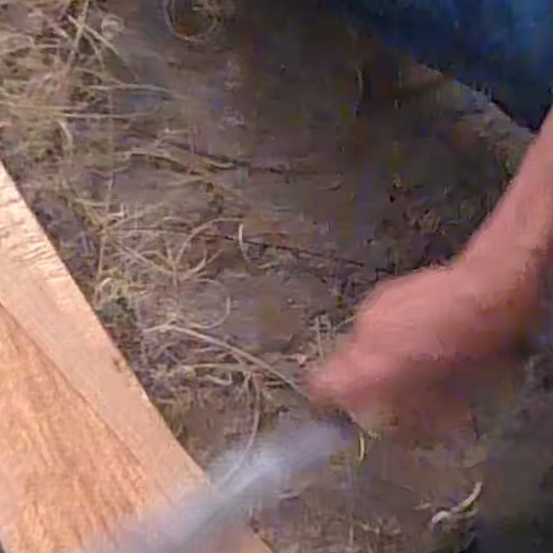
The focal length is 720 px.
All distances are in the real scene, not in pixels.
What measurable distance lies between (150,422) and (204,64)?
0.334 meters

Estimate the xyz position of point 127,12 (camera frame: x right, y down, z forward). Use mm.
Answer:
(-130, -228, 616)

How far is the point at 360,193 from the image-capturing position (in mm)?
588

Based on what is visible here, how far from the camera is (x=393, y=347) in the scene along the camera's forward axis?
0.416m

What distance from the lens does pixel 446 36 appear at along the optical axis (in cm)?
52.2

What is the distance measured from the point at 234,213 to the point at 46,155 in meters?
0.157

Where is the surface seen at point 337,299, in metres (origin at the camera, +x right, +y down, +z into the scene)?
(0.046, 0.017, 0.561)

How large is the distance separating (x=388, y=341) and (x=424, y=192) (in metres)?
0.200

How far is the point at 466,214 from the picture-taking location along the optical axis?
56.7 centimetres

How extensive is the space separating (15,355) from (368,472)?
263 millimetres

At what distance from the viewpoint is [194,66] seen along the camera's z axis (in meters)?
0.620

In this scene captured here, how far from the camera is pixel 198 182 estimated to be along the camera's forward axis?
0.585 meters

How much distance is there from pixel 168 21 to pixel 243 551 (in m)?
0.444

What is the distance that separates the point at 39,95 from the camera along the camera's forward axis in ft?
1.875

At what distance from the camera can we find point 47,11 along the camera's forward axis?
1.969 feet

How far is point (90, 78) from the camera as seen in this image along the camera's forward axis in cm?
58.7

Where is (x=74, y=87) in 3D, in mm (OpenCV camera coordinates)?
(-166, -155, 581)
